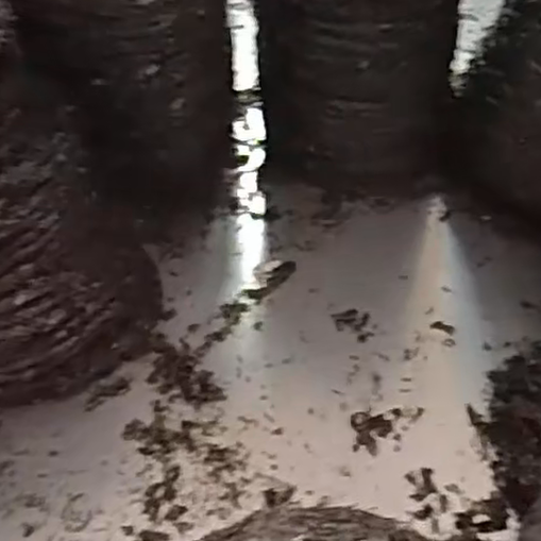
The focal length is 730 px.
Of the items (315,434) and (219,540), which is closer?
(219,540)

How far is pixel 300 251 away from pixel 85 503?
28.3 centimetres

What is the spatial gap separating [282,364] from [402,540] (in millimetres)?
236

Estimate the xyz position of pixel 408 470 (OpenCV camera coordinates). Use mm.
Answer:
(99, 141, 526)

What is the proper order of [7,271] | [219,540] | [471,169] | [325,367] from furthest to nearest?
[471,169], [325,367], [7,271], [219,540]

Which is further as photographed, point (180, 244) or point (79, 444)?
point (180, 244)

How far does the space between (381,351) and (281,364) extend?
82 millimetres

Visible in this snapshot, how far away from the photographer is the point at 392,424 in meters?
0.548

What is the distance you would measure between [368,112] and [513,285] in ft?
0.680

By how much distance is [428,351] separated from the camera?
1.954 ft

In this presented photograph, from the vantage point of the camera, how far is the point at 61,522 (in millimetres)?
509

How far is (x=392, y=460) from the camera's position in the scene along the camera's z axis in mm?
530

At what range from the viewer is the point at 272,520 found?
37.5 cm

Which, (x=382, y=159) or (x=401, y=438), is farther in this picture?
(x=382, y=159)

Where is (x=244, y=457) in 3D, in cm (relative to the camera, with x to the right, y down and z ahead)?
(-1.8, 13.4, 53.5)

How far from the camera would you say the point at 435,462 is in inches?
20.82

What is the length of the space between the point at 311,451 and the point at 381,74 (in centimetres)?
33.2

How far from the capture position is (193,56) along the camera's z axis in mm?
610

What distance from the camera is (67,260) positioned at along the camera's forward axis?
1.786 ft

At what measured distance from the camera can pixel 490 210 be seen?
67.7cm

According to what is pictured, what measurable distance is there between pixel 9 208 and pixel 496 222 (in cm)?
43.9

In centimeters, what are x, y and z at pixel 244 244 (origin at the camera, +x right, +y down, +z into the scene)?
(-2.3, -2.5, 68.5)

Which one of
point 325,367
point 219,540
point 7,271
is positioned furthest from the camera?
point 325,367
